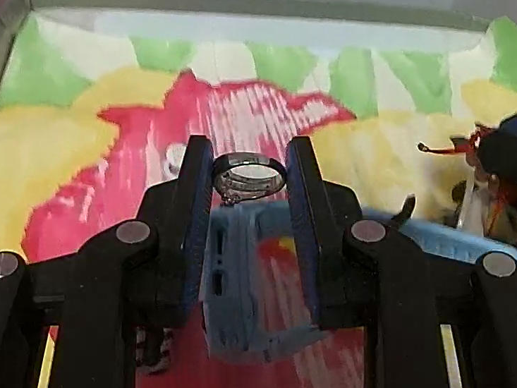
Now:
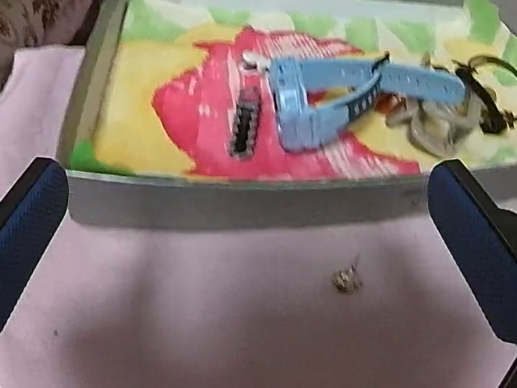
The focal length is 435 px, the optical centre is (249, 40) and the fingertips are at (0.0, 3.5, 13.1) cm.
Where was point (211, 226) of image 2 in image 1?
out of view
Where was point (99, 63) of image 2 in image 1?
out of view
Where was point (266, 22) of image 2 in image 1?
[214, 61]
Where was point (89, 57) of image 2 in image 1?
out of view
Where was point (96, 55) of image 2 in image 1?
out of view
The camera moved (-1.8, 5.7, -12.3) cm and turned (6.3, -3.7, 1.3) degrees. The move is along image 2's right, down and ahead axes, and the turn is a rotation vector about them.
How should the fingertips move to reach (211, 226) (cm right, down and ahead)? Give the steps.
Match in image 1: out of view, so can't triangulate
Depth by eye ≈ 18.1 cm
Right of the camera ≈ -1.7 cm
Down from the camera ≈ 8.3 cm
Offset = (right, down, depth) - fingertips = (-1.7, 8.3, 18.1) - (0.0, 3.5, 13.1) = (-1.7, 4.8, 5.0) cm
Between the fingers? no
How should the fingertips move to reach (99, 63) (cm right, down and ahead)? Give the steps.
Match in image 1: out of view, so can't triangulate
Depth by eye ≈ 26.0 cm
Right of the camera ≈ -9.3 cm
Down from the camera ≈ 1.4 cm
Offset = (right, down, depth) - fingertips = (-9.3, 1.4, 26.0) - (0.0, 3.5, 13.1) = (-9.3, -2.1, 12.9) cm
Between the fingers? no
